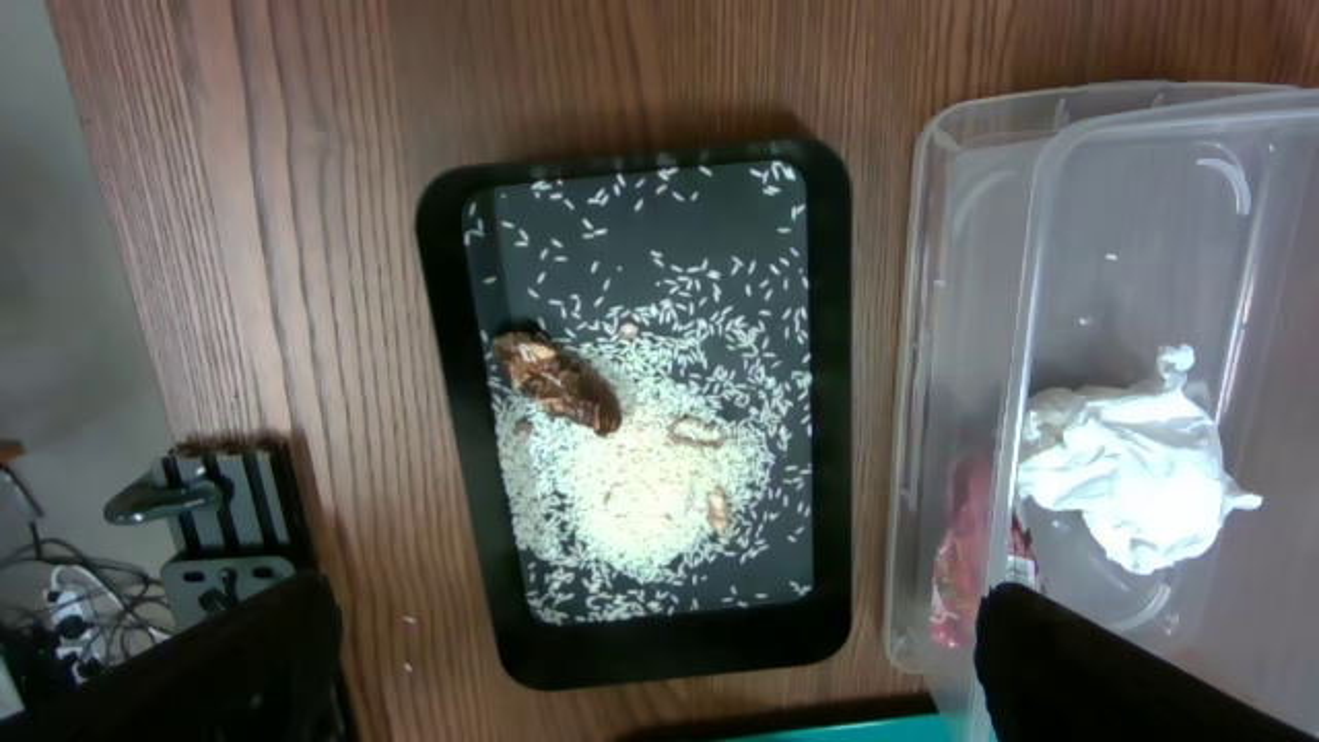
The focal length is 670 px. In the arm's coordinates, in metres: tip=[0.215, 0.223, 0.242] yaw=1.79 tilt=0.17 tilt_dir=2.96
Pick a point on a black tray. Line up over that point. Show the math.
Black tray: at (780, 631)
Going straight down, the gripper lands at: (629, 293)
Gap right in the image ≈ 0.088 m
Gap up in the image ≈ -0.201 m
Image right, in the arm's axes = (cos(yaw), sin(yaw)) = (cos(1.79), sin(1.79)) = (-0.217, 0.976)
Image up, in the arm's axes = (-sin(yaw), cos(yaw)) = (-0.976, -0.217)
Move = gap right × image right + gap up × image up = 0.088 × (-0.217, 0.976) + (-0.201) × (-0.976, -0.217) = (0.177, 0.130) m
Target = tip + move = (0.215, 0.223) + (0.177, 0.130) = (0.392, 0.353) m
Length of the move = √(0.177² + 0.130²) = 0.220 m
Lined up to begin with (within 0.02 m)? 0.220 ≥ 0.02, so no
